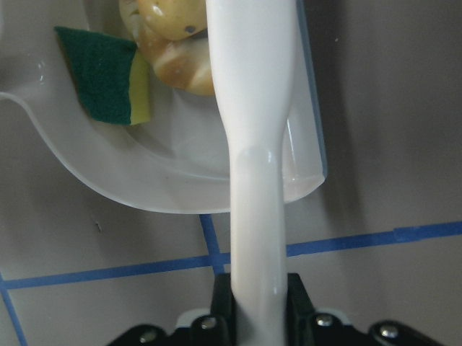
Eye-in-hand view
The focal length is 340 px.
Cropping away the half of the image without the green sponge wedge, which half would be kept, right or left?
left

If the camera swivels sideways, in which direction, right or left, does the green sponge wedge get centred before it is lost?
left

